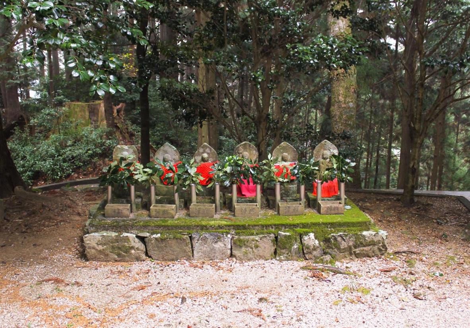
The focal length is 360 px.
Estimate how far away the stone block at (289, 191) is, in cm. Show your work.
Edge pixels: (289, 183), (289, 200)
Actual size: about 23.6 cm
Size in the image = 200 - 183 = 17 px
Distance = focal length * actual size / size in the image = 360 * 23.6 / 17 = 499.8 cm
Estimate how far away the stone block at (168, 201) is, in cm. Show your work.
Edge pixels: (155, 202), (184, 201)
Actual size: about 39.4 cm
Size in the image = sqrt((184 - 155)^2 + (202 - 201)^2) = 29 px
Distance = focal length * actual size / size in the image = 360 * 39.4 / 29 = 489.1 cm
